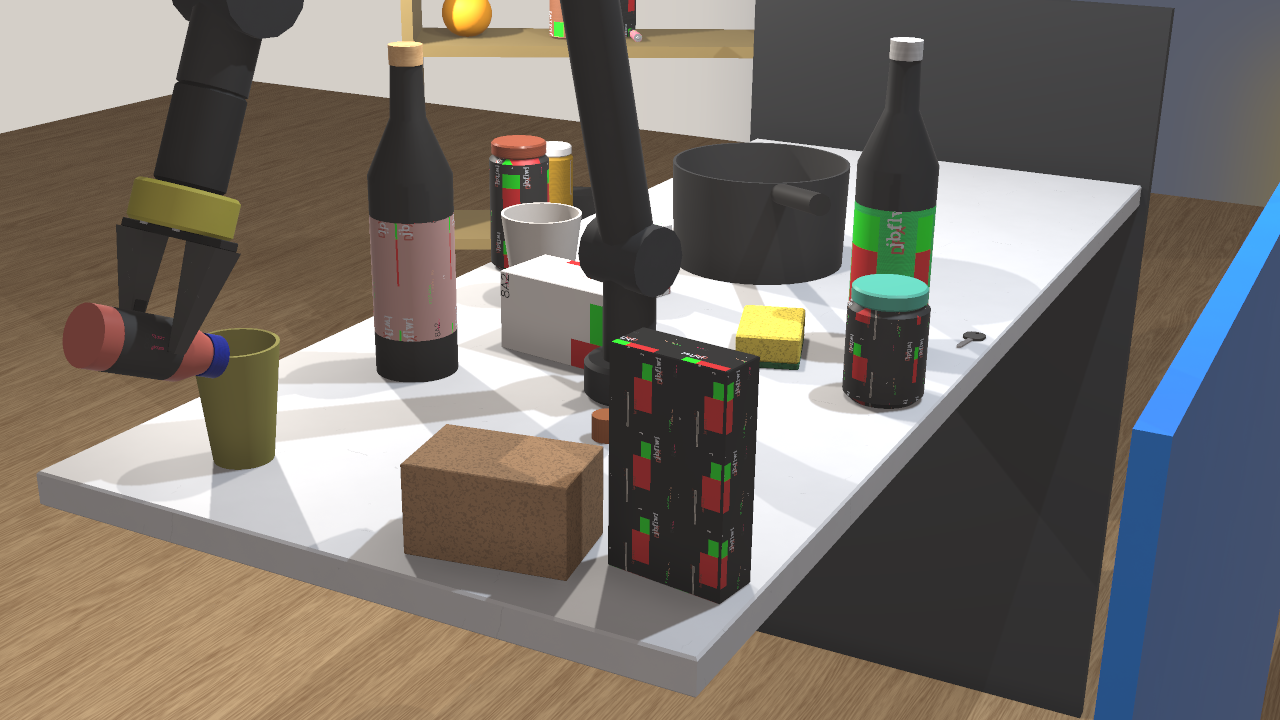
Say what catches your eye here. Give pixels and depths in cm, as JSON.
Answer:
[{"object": "cup", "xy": [243, 400], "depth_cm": 122.4}, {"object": "bottle", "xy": [137, 345], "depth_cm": 100.3}]

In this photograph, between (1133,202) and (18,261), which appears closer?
(1133,202)

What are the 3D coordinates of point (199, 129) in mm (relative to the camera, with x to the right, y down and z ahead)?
(-285, -149, 1014)

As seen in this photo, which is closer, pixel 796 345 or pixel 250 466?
pixel 250 466

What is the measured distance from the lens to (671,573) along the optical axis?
107.4cm

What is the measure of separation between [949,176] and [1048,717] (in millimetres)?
884

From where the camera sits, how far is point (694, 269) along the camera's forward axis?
5.751 ft

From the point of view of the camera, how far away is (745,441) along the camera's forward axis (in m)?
1.036

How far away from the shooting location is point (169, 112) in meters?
1.024

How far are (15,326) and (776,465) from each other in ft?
10.975

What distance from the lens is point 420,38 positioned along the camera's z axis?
255.1 centimetres

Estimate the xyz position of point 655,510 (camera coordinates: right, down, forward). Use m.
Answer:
(0.011, 0.102, 1.067)

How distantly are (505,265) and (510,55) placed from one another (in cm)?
84.3

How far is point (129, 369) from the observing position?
1.010 m

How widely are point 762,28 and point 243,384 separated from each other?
1.346m

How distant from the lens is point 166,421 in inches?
52.78

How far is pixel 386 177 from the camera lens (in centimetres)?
137.2

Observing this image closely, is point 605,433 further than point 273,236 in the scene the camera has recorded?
No
